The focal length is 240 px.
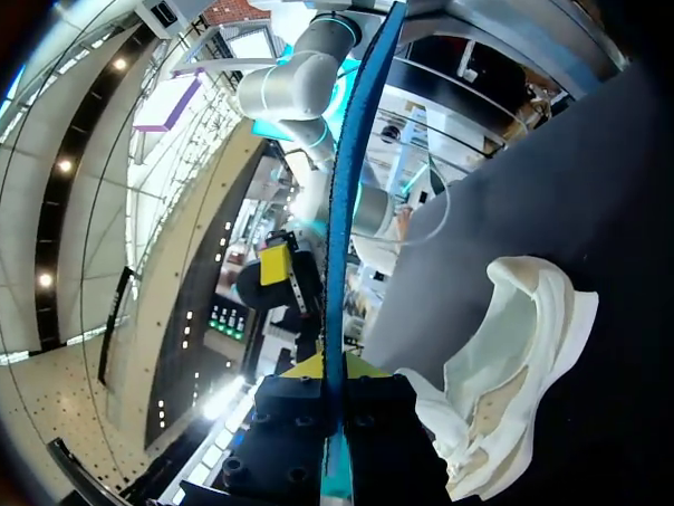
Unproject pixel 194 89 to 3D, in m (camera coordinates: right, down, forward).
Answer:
(-1.320, -1.544, 1.510)

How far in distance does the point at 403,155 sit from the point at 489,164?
6.213 feet

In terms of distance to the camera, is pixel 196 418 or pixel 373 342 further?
pixel 196 418

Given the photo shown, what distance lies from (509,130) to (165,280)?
7213mm

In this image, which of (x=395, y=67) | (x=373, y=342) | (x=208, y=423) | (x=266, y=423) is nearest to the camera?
(x=266, y=423)

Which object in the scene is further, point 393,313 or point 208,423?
point 208,423

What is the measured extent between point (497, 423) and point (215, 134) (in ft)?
23.157

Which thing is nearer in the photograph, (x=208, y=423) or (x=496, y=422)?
(x=496, y=422)

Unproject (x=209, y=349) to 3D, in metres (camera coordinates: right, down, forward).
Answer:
(-3.840, 2.842, 5.909)

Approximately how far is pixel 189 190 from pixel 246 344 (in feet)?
15.483

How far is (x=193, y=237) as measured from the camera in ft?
17.801

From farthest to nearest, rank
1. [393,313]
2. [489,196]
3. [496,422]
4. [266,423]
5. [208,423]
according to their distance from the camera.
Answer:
[208,423] → [393,313] → [489,196] → [496,422] → [266,423]

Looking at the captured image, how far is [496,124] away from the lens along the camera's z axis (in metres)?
1.436

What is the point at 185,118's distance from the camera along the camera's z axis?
4.321 metres

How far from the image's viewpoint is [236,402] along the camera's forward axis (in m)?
5.015

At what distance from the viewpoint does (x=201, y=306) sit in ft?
20.268

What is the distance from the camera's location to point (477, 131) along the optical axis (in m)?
1.559

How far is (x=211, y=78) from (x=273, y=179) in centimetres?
351.4

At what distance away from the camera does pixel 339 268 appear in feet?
0.247

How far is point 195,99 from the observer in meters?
4.065

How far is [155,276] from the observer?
4977mm

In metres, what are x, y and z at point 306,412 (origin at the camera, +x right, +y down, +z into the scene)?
(-0.009, 0.049, 0.060)

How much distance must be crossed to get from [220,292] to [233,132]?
4724 millimetres
